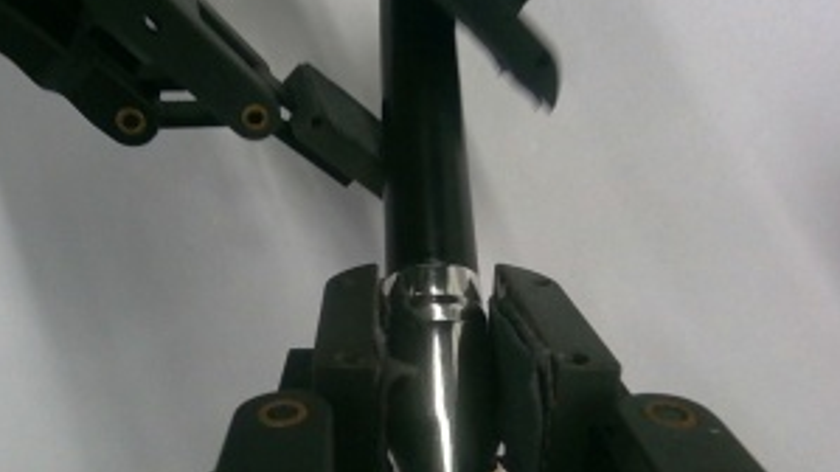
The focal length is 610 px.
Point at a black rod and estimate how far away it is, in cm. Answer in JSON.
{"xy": [428, 212], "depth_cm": 9.7}
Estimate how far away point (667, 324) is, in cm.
15.9
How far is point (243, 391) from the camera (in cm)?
16.4
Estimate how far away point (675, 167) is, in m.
0.165
